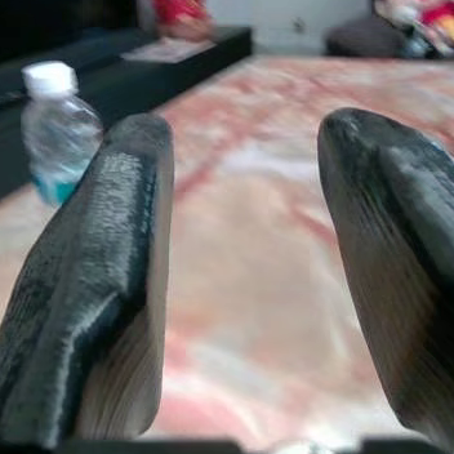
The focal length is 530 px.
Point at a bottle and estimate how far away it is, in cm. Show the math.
Location: (59, 133)
Edge pixels: (24, 140), (100, 122)
Apparent span = √((100 − 24)² + (140 − 122)²) = 78 px
Physical span ≈ 5.6 cm
Distance from the camera = focal length × physical span / apparent span = 530 × 5.6 / 78 = 38.1 cm
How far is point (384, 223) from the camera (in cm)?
6.9
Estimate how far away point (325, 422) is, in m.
0.25
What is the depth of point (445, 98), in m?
0.65
